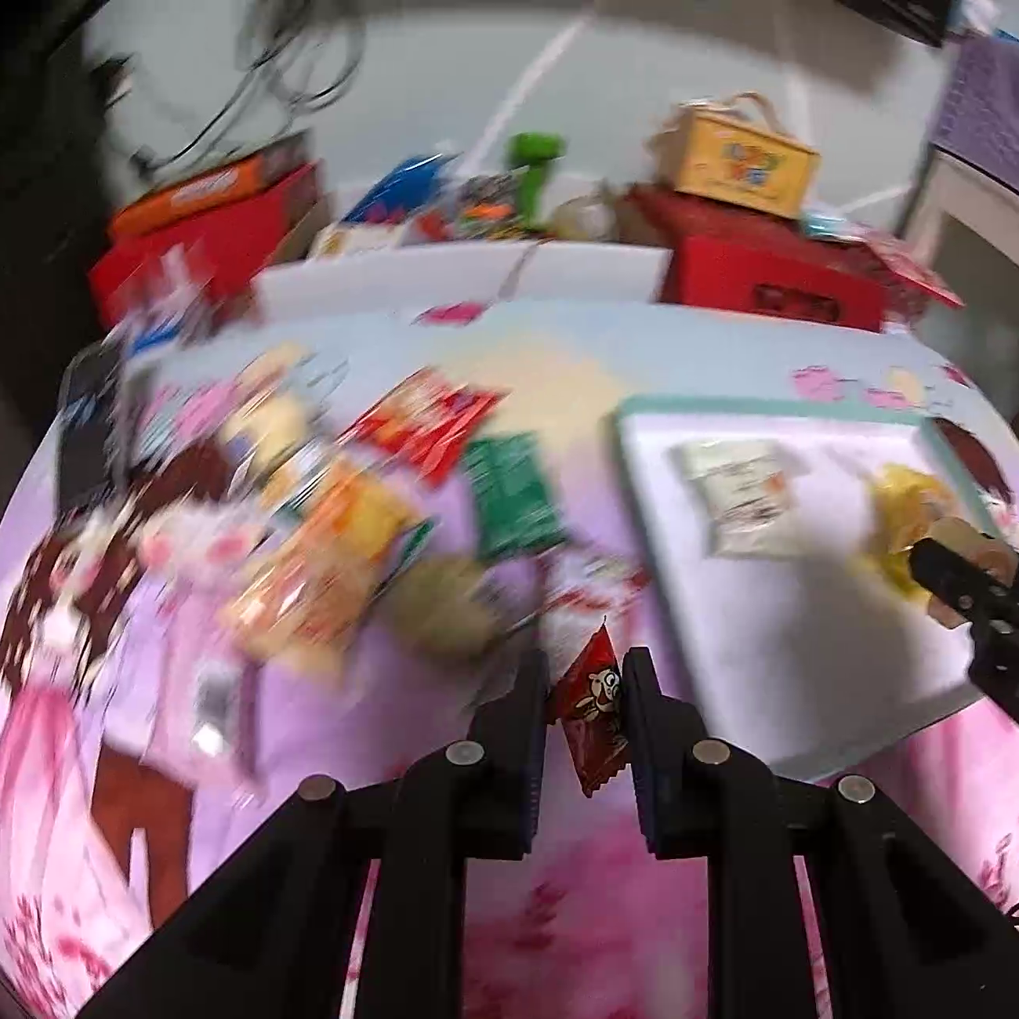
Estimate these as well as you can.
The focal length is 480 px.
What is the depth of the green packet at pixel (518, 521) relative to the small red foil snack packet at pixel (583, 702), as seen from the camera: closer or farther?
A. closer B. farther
B
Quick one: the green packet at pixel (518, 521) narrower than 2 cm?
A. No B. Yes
A
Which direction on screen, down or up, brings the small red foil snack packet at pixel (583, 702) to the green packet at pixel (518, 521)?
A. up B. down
A
